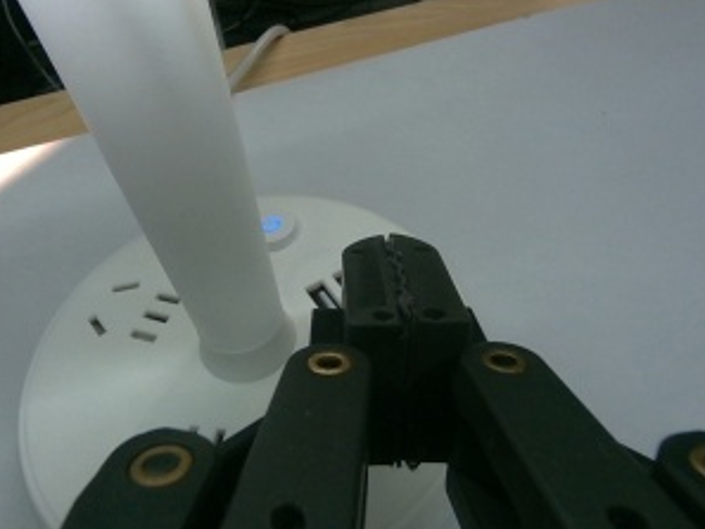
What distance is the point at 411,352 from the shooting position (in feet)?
0.263

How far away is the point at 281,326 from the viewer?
0.126 meters

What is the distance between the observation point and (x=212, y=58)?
7.5cm

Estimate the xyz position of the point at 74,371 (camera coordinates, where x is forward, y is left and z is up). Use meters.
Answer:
(0.129, 0.071, -0.027)

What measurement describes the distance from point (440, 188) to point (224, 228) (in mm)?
136

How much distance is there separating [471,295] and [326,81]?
0.516 ft

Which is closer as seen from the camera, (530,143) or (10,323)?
(10,323)

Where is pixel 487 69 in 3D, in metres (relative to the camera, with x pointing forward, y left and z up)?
(0.274, -0.071, 0.103)

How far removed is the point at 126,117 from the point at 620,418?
14.5 cm

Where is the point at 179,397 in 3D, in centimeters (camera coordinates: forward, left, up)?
(12.3, 4.2, -3.2)

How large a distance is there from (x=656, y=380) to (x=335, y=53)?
25.9 cm

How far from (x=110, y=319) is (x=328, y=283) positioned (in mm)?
61

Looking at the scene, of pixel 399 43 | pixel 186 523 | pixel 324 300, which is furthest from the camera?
pixel 399 43

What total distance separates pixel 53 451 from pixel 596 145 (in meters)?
0.228

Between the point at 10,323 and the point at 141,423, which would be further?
the point at 10,323

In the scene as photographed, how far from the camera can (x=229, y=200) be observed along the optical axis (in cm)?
9.1

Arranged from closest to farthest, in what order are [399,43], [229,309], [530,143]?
[229,309] → [530,143] → [399,43]

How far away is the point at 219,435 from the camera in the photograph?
0.117 m

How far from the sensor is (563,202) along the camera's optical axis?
0.670 ft

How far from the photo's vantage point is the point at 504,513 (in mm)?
66

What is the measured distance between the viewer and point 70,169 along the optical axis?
0.240m

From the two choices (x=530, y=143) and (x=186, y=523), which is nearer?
(x=186, y=523)

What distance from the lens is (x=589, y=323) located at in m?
0.167
